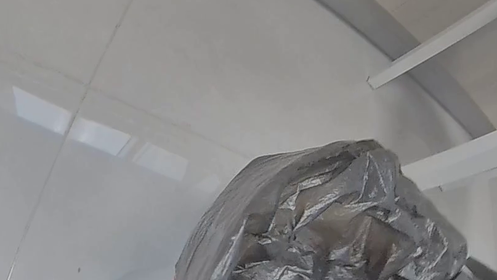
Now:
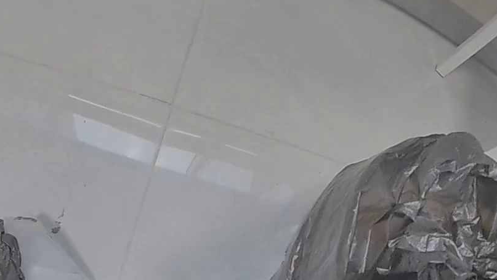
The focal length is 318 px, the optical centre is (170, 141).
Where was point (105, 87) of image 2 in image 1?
[21, 61]
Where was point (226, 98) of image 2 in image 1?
[146, 85]
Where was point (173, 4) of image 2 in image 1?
out of view
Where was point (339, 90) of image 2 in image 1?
[264, 89]
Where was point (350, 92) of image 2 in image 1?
[276, 92]
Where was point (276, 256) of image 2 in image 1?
[179, 249]
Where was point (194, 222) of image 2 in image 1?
[97, 209]
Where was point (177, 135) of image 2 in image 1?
[89, 118]
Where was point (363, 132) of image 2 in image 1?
[283, 134]
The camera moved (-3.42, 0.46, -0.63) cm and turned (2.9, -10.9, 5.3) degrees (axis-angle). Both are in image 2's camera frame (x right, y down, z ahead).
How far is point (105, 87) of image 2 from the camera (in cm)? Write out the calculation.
Same point in image 1: (21, 61)
Lens distortion: too large to triangulate
Depth ≈ 39.6 cm
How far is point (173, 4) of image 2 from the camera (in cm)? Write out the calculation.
Same point in image 1: out of view, so can't triangulate
Depth ≈ 47.5 cm
